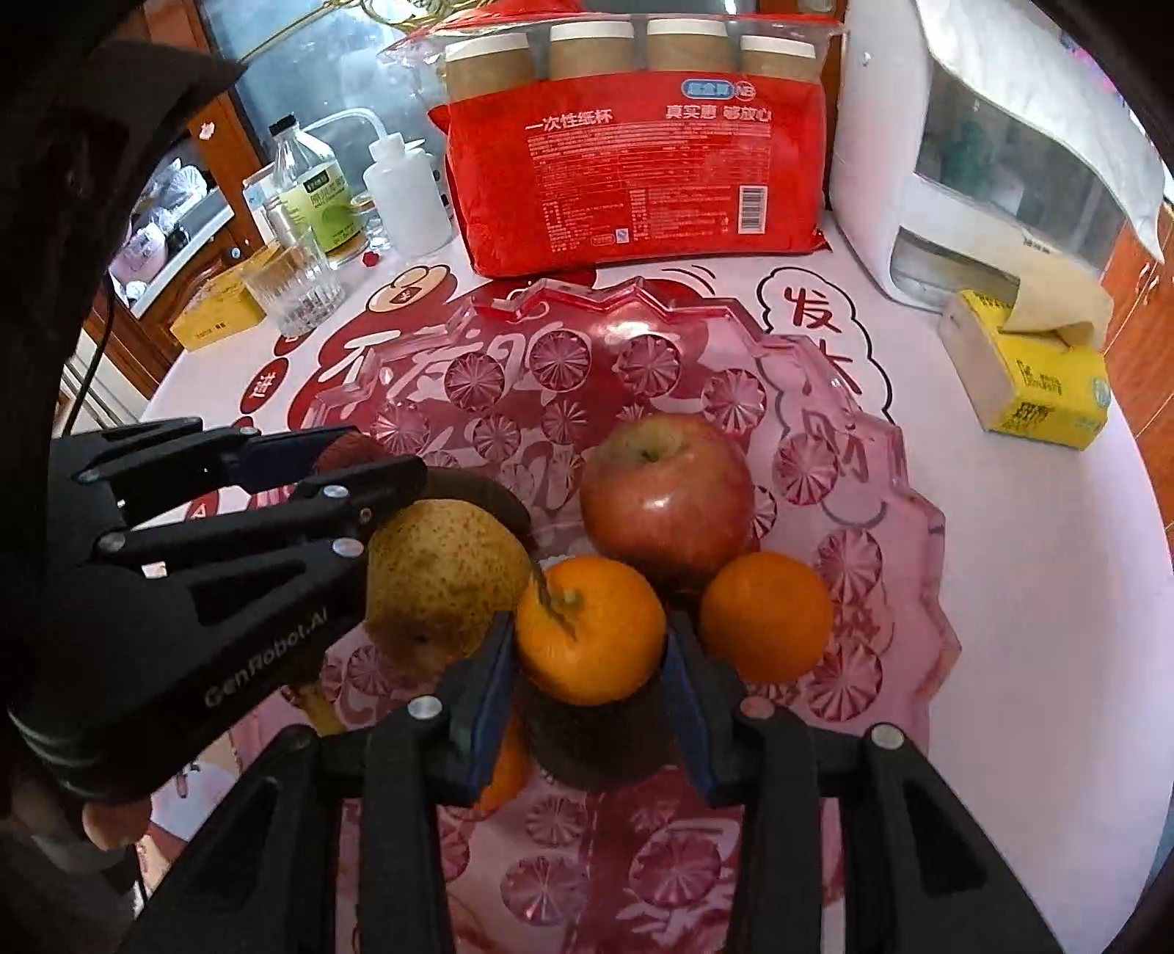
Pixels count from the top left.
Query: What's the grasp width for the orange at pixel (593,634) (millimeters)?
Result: I'd put it at 37 millimeters.
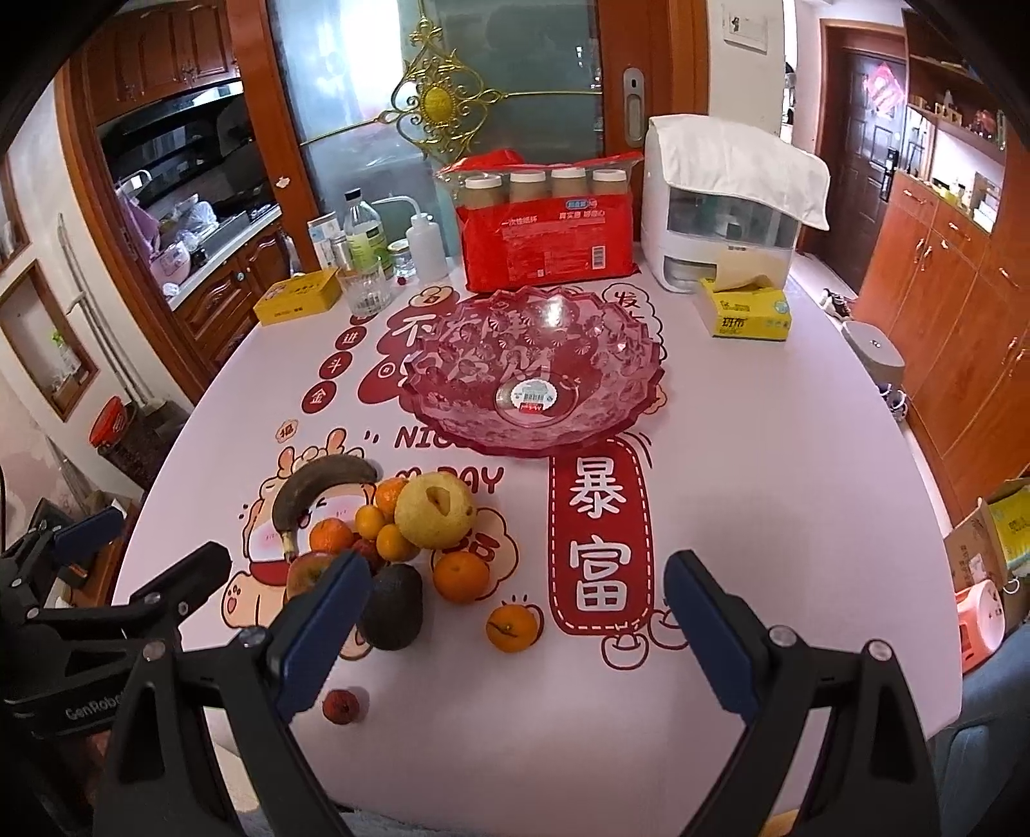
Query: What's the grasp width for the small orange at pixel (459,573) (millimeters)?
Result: I'd put it at 47 millimeters.
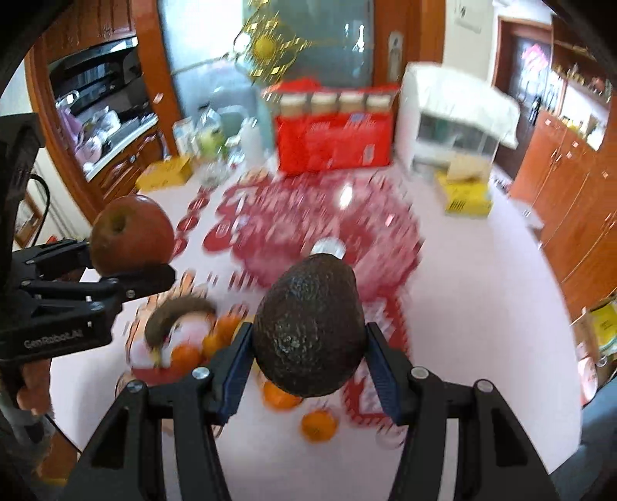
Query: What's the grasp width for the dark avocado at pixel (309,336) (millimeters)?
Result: I'd put it at 54 millimeters.
